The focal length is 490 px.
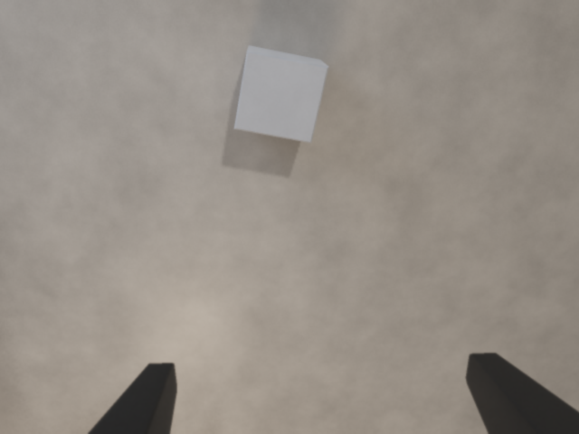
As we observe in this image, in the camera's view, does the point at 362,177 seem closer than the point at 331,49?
No

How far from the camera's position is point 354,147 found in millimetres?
436

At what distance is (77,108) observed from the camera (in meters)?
0.41

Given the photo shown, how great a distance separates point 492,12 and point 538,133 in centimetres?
11.5

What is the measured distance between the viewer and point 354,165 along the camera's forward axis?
1.453ft

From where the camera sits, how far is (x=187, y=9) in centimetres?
38.4

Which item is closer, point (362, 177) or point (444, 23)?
point (444, 23)

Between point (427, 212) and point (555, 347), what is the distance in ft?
0.73

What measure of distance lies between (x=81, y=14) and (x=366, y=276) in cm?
34.3

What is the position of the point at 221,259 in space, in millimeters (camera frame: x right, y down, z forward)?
(-66, 42, 473)

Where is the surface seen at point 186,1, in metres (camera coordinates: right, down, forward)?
(-0.081, -0.170, 0.382)

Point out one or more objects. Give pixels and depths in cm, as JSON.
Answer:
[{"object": "block", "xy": [280, 94], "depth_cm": 35.9}]

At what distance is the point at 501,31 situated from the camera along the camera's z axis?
40.5 centimetres

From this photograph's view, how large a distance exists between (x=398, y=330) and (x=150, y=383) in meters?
0.46

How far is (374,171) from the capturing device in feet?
1.46

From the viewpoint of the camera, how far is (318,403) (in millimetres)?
550

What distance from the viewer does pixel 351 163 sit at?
44.2 cm
